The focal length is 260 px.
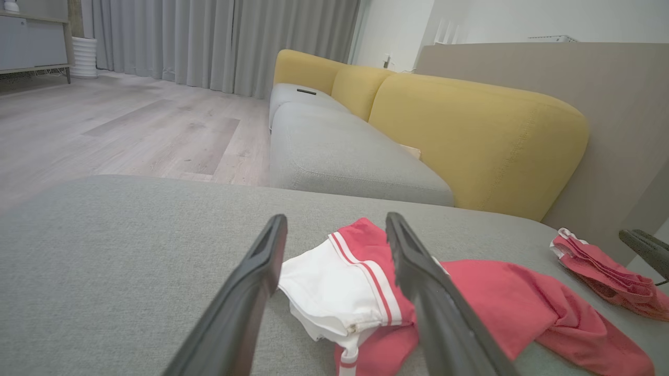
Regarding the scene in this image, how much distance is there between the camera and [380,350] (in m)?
0.200

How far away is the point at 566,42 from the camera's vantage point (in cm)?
86.9

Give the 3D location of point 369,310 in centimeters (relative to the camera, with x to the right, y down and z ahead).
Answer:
(2.9, 9.3, 21.1)

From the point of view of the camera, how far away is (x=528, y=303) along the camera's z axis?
260mm

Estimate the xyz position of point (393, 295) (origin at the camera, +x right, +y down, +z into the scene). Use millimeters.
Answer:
(52, 85, 222)

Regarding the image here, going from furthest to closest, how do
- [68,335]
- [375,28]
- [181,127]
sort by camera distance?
[375,28]
[181,127]
[68,335]

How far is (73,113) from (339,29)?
303.1 cm

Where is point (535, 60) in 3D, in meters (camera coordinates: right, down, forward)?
(0.796, -0.552, 0.973)

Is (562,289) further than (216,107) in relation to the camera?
No

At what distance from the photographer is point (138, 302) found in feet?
0.686

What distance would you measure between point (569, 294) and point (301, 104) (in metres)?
1.439

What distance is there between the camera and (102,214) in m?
0.298

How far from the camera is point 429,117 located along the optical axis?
1083 mm

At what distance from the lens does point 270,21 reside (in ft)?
10.297

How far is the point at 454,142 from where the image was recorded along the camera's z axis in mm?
920

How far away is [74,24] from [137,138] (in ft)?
6.602

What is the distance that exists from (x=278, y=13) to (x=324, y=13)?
0.583m

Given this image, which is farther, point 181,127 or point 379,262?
point 181,127

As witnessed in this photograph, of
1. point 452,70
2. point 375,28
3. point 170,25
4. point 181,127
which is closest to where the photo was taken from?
point 452,70

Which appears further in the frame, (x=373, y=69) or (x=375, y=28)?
(x=375, y=28)

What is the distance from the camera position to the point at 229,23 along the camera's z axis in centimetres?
305.3

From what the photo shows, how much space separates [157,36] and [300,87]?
7.229 ft

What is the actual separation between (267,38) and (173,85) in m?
1.303
